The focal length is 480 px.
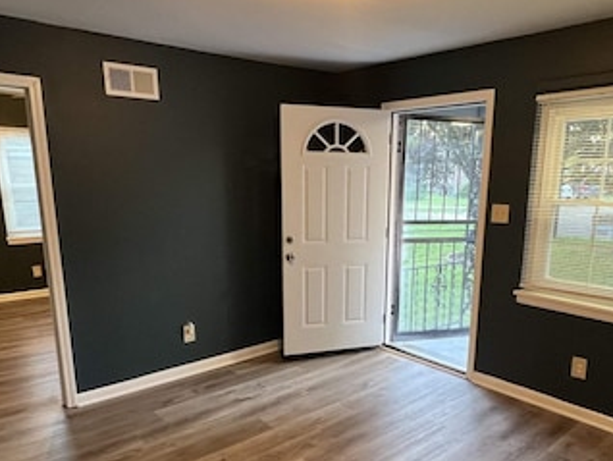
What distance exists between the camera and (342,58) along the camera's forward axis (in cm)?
391

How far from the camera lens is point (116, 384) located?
130 inches

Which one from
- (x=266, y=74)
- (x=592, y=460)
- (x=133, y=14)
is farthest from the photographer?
(x=266, y=74)

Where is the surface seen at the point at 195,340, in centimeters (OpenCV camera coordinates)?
(-84, 87, 370)

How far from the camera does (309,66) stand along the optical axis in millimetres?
4223

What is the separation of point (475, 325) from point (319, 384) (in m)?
1.23

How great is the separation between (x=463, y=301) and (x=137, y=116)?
3.47 m

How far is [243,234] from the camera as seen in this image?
395cm

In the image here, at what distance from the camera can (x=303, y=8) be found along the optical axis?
8.92 ft

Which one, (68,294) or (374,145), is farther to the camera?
(374,145)

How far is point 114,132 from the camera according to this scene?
10.8ft

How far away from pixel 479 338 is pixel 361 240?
1.26 meters

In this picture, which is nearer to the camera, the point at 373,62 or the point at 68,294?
the point at 68,294

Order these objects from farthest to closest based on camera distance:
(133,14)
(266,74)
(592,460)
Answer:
(266,74) → (133,14) → (592,460)

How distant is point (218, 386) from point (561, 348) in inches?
92.5

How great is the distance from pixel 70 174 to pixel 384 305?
261cm

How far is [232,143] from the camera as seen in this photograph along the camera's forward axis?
3832mm

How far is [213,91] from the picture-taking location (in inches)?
146

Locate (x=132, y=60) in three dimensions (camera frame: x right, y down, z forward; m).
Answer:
(-1.09, -1.04, 3.34)

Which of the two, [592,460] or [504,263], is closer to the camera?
[592,460]

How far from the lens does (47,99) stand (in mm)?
3056

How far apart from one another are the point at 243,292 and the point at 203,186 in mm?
903

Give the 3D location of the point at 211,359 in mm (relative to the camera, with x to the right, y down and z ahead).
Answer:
(-742, 1047, 3777)
